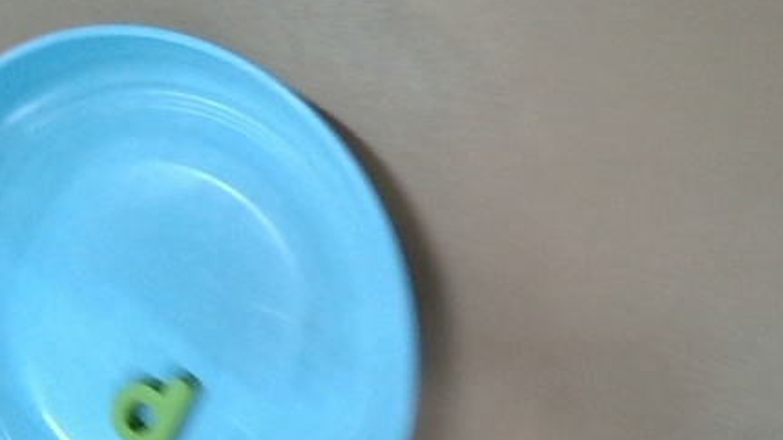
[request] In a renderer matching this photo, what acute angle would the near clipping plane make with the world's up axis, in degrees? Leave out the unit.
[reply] 77
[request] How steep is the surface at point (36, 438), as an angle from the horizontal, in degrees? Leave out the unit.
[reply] 10
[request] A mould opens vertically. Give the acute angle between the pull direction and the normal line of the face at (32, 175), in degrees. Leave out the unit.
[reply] 20
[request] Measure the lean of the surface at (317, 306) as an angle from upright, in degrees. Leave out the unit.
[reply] 75
